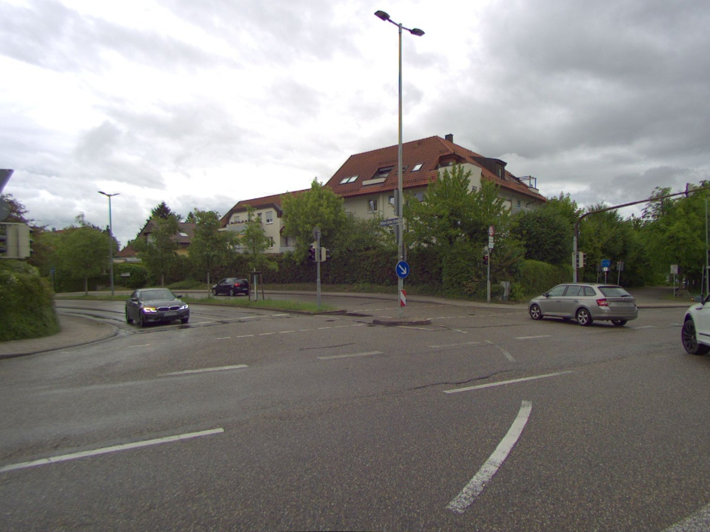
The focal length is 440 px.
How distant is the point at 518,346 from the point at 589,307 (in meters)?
7.61

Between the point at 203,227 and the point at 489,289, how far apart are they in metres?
18.1

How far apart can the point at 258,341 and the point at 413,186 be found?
3110 centimetres

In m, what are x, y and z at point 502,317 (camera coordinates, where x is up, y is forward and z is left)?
(-1.85, 16.54, -5.47)

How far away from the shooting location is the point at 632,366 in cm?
750

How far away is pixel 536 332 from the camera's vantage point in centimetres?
1202

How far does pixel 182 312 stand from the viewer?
17034 mm

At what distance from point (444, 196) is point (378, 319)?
15047 millimetres

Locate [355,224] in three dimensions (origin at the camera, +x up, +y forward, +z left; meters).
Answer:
(3.45, 37.62, 0.02)

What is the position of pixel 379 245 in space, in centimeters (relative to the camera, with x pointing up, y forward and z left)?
(149, 3290, -177)

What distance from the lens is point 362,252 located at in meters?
34.3

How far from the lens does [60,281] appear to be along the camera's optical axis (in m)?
56.2

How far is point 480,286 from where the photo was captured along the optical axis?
87.2ft

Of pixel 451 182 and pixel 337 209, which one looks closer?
pixel 451 182

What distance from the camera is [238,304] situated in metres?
23.5

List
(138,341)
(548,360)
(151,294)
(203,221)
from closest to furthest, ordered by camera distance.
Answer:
(548,360) → (138,341) → (151,294) → (203,221)

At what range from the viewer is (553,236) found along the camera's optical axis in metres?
36.5

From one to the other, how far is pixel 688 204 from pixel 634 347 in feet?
127

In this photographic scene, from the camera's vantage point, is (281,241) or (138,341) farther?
(281,241)

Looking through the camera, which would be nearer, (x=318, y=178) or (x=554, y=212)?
(x=554, y=212)

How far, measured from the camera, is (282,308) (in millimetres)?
19959

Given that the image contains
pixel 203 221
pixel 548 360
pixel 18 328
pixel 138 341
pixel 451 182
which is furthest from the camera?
pixel 451 182

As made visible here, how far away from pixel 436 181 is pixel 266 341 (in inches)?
905
